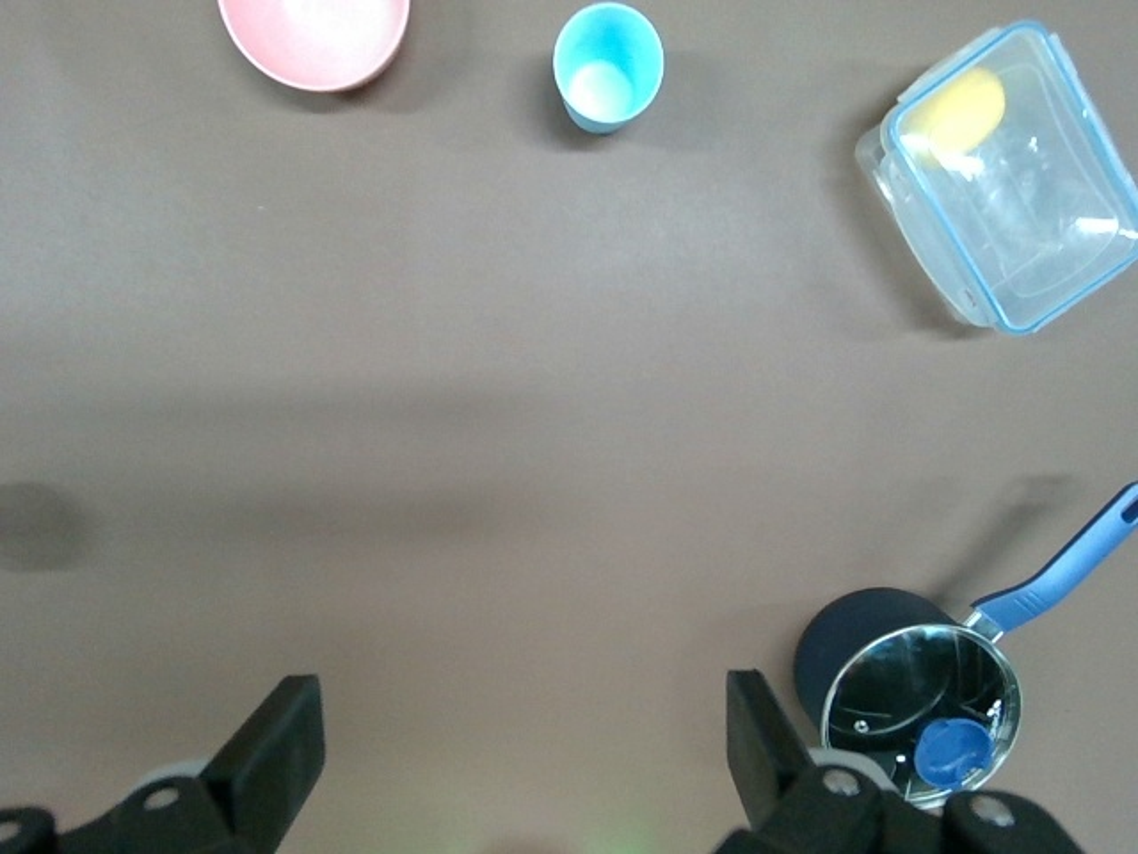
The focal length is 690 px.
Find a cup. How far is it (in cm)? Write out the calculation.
Position in the image: (607, 52)
Opposite edges: (559, 89), (659, 39)
Apparent span = √((659 - 559)² + (89 - 39)²) = 112 px
Physical span ≈ 8.2 cm
Depth = focal length · physical span / apparent span = 690 · 8.2 / 112 = 50.5 cm
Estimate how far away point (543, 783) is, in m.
0.671
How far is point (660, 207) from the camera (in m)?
0.569
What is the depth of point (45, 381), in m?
0.579
